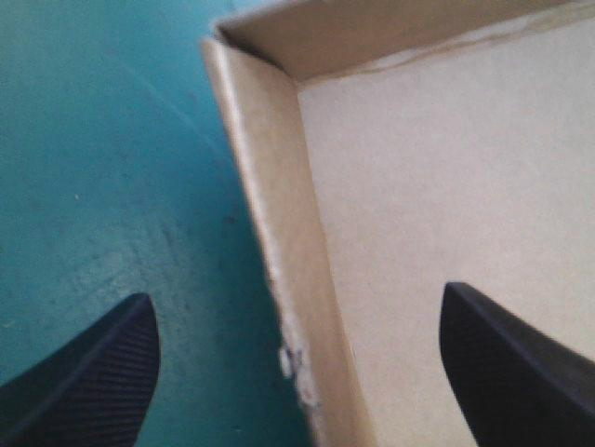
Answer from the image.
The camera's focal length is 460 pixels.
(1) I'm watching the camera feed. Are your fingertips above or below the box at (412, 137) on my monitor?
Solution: Below.
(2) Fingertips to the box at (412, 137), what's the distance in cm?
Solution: Roughly 9.5 centimetres.
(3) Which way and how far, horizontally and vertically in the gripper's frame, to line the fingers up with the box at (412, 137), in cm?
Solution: 4.6 centimetres to the right and 3.1 centimetres up.
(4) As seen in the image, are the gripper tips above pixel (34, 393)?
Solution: Yes.
